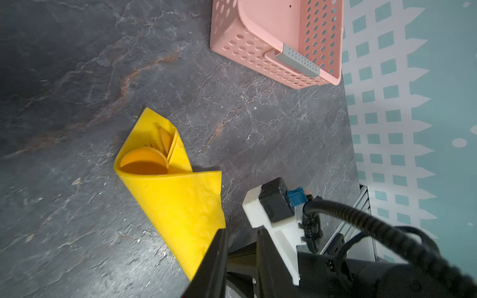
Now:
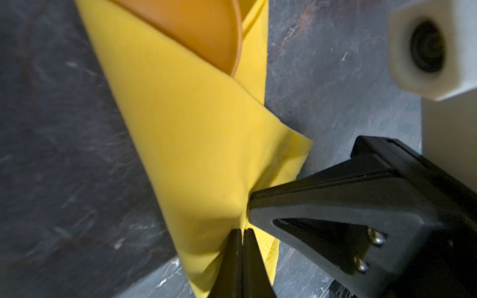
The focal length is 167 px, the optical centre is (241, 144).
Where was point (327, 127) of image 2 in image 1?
[248, 173]
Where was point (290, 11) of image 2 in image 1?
[209, 131]
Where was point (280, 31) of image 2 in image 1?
[205, 139]
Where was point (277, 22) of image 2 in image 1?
[203, 137]
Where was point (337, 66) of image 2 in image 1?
[245, 142]
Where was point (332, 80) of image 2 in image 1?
[243, 150]
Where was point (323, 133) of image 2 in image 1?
[246, 177]
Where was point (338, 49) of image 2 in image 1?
[242, 135]
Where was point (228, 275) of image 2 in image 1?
on the gripper
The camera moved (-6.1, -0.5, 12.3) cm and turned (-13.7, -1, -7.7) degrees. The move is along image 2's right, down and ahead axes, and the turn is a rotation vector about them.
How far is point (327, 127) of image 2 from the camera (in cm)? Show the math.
Match in image 1: (248, 173)
Lens distortion: small
Without the rotation = (248, 173) rotated by (13.7, 1, 7.7) degrees = (250, 134)
Disparity in x = 250 - 327 = -77 px
Pixels from centre = 250 - 241 = 9 px
Depth = (focal length · move right - pixels from centre · move ahead) / disparity = (167 · (-6.1) - 9 · 12.3) / (-77) = (-1018.7 - 110.7) / (-77) = -1129.4 / (-77) = 14.7 cm
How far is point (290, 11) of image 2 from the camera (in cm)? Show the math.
Match in image 1: (209, 131)
Lens distortion: small, but non-square pixels can throw off triangulation
Depth ≈ 9.3 cm
